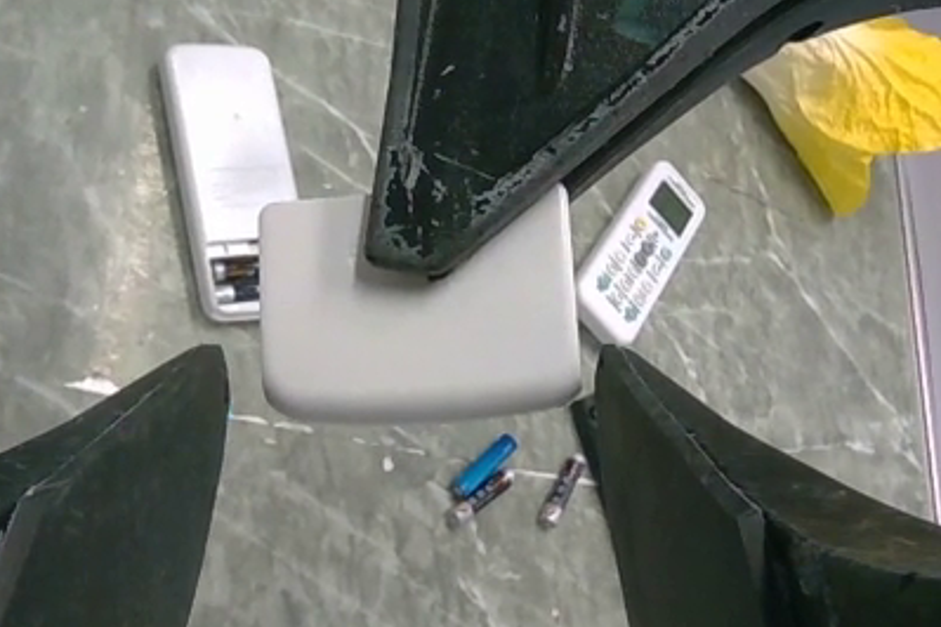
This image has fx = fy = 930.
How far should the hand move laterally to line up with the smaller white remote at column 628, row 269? That's 11.4cm right.
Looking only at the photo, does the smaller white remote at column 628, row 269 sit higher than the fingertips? Yes.
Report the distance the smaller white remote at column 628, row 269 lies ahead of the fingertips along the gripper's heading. That'd be 26.4cm.
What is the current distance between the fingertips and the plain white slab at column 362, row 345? I'd put it at 1.2cm.
